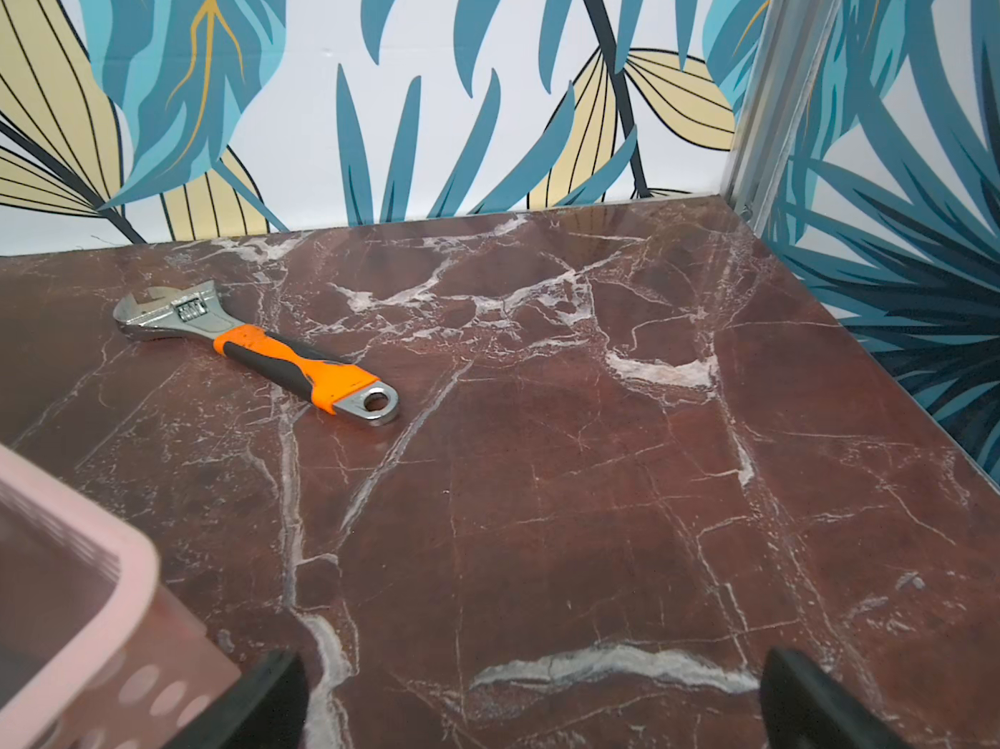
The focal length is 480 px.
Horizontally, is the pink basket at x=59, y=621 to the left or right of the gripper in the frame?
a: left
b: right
a

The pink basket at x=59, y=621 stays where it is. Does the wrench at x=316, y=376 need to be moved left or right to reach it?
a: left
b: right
a

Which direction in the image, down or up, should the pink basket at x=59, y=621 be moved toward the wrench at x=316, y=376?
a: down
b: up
b

